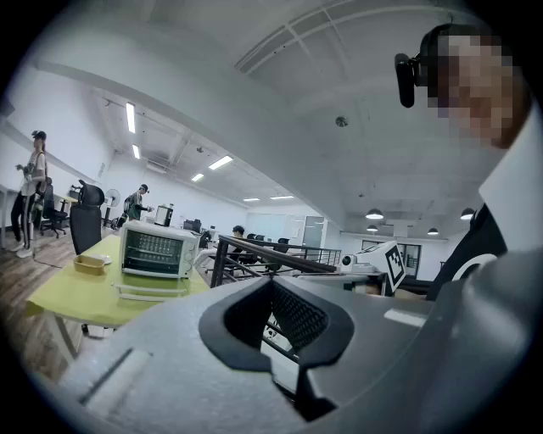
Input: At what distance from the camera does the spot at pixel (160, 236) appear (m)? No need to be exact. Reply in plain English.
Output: That's 0.6 metres.
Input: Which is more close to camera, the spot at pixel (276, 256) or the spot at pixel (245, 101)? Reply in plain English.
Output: The spot at pixel (276, 256) is in front.
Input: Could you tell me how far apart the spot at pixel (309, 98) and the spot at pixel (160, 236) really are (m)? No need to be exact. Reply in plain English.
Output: Looks like 2.8 metres.
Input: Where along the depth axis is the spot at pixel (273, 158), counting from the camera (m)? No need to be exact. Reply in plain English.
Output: Around 2.1 metres.
